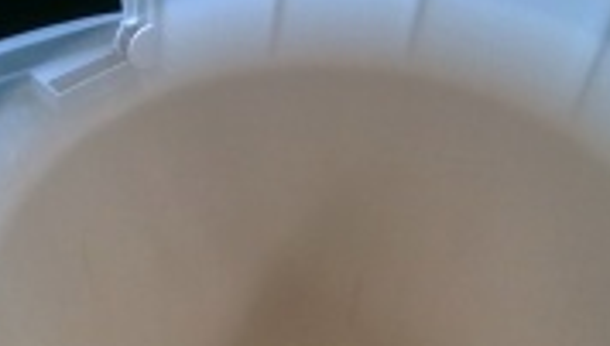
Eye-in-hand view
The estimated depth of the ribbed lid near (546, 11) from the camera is 11.8 cm.
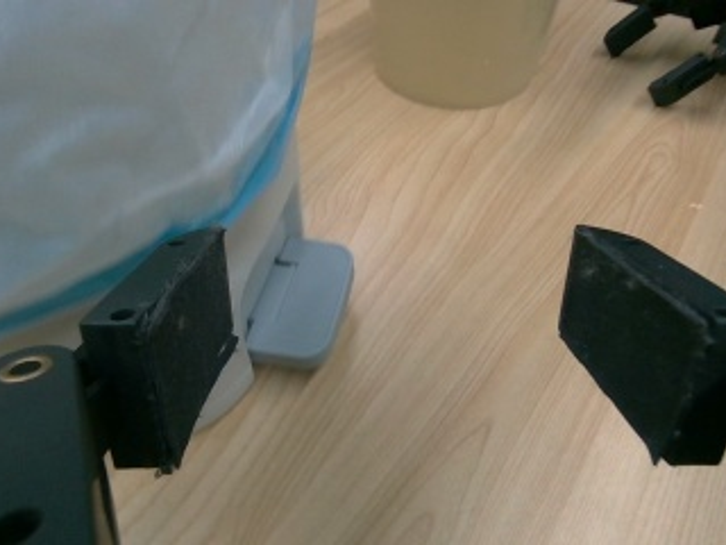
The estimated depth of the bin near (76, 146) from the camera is 9.1 cm.
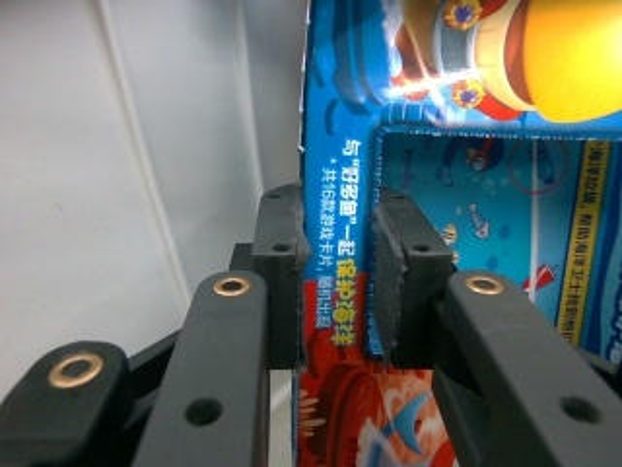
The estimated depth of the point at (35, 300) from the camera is 8.3 cm.
